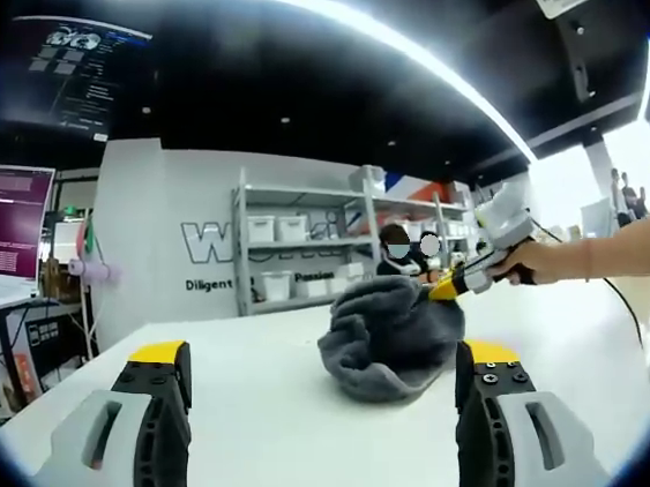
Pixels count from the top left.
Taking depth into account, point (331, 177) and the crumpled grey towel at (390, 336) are 3.4 m apart.
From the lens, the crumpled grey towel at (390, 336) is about 0.3 m away.
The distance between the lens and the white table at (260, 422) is 0.2 m.
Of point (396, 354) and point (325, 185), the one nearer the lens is point (396, 354).
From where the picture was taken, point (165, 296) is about 2.1 m away.
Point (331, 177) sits 3.5 m from the camera.
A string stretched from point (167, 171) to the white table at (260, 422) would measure 3.0 m.
